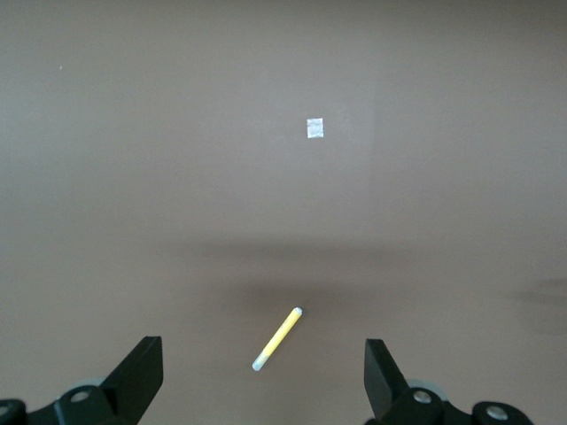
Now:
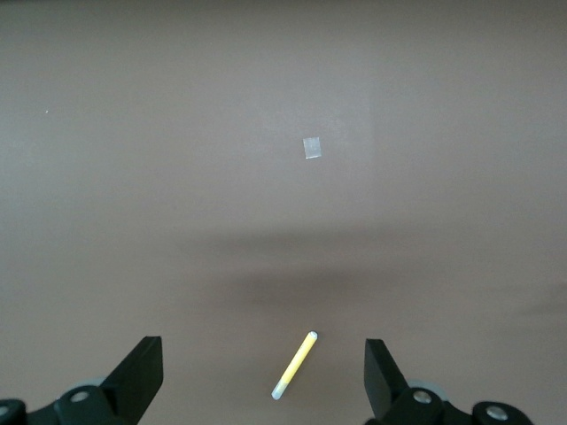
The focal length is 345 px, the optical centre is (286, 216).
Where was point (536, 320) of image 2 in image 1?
[513, 315]
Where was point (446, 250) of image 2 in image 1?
[434, 239]
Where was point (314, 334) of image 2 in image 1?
[299, 310]
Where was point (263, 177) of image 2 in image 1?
[264, 152]
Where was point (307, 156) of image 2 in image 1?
[309, 135]
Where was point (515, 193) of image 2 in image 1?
[504, 191]
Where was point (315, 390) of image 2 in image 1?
[295, 365]
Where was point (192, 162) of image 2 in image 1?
[197, 131]
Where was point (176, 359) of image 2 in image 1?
[162, 323]
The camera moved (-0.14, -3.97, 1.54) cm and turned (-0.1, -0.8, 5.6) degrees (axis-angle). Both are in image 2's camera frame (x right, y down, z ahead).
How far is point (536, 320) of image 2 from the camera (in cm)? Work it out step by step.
Match in image 1: (513, 315)
Lens distortion: small
Without the rotation = (513, 315) rotated by (0.1, 0.8, -5.6) degrees = (529, 292)
Shift in y = 292 - 320 = -28 px
Pixels from centre = 292 - 216 = 76 px
Depth = (focal length · move down - pixels from centre · move ahead) / shift = (345 · (-3.97) - 76 · 1.54) / (-28) = (-1369.65 - 117.04) / (-28) = -1486.69 / (-28) = 53.1 cm
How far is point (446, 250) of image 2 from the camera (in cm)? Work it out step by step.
Match in image 1: (434, 239)
Lens distortion: small
Without the rotation = (434, 239) rotated by (0.1, 0.8, -5.6) degrees = (441, 224)
Shift in y = 224 - 250 = -26 px
Pixels from centre = 224 - 216 = 8 px
Depth = (focal length · move down - pixels from centre · move ahead) / shift = (345 · (-3.97) - 8 · 1.54) / (-26) = (-1369.65 - 12.32) / (-26) = -1381.97 / (-26) = 53.2 cm
